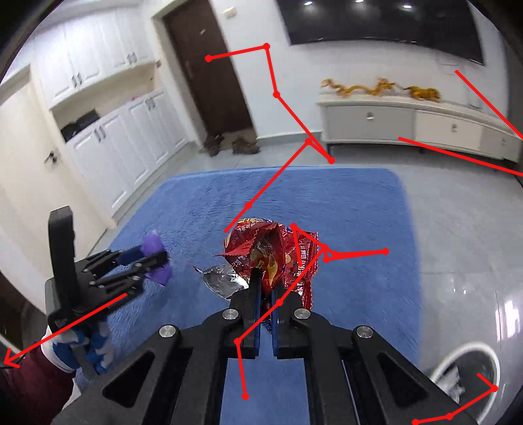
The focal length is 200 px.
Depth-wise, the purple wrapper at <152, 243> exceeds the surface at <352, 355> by 6.8 inches.
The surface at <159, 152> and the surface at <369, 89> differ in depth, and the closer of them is the surface at <369, 89>.
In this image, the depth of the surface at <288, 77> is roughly 47.5 inches.
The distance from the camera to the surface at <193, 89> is 80.9 inches.
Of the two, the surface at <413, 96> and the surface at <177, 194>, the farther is the surface at <413, 96>.
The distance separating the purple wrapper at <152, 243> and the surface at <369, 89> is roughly 57.4 inches.
